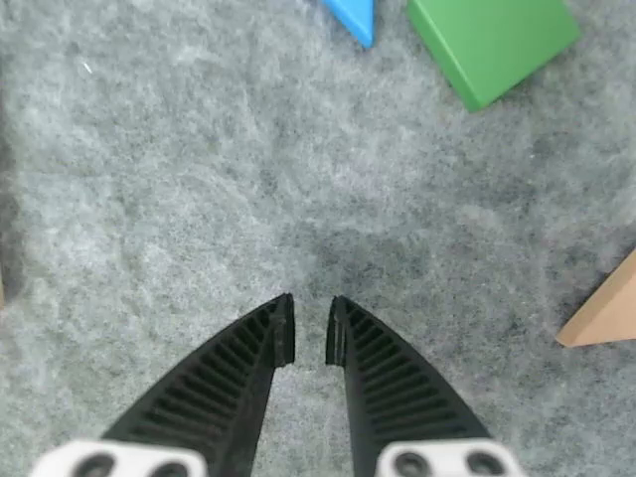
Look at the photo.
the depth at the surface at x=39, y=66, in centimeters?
12.4 cm
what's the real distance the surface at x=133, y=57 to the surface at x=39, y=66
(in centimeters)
2.6 cm
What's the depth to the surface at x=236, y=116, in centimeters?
12.8 cm
